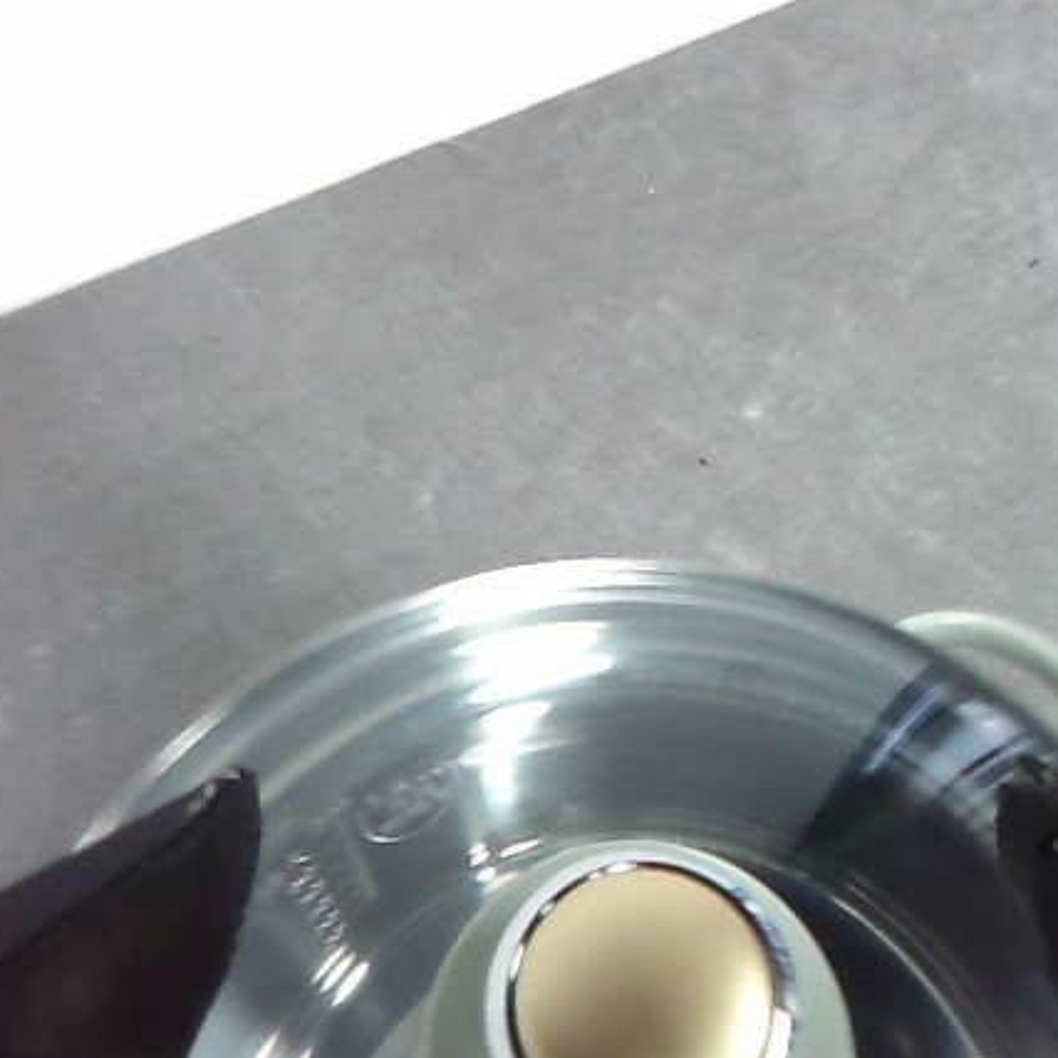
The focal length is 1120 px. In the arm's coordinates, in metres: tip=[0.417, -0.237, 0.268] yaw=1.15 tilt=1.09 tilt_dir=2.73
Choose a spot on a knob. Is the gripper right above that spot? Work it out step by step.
Knob: pixel (642, 1002)
Going straight down, the gripper lands at: (651, 1033)
Offset right in the picture ≈ -0.002 m
Offset up in the picture ≈ 0.005 m
Picture right, in the arm's axes = (cos(yaw), sin(yaw)) = (cos(1.15), sin(1.15)) = (0.408, 0.913)
Picture up, in the arm's axes = (-sin(yaw), cos(yaw)) = (-0.913, 0.408)
Move = offset right · picture right + offset up · picture up = -0.002 · (0.408, 0.913) + 0.005 · (-0.913, 0.408) = (-0.005, 0.000) m
New position = tip + move = (0.417, -0.237) + (-0.005, 0.000) = (0.412, -0.237) m
Length of the move = √((-0.005)² + 0.000²) = 0.005 m
Lined up (within 0.02 m)? 0.005 < 0.02, so yes
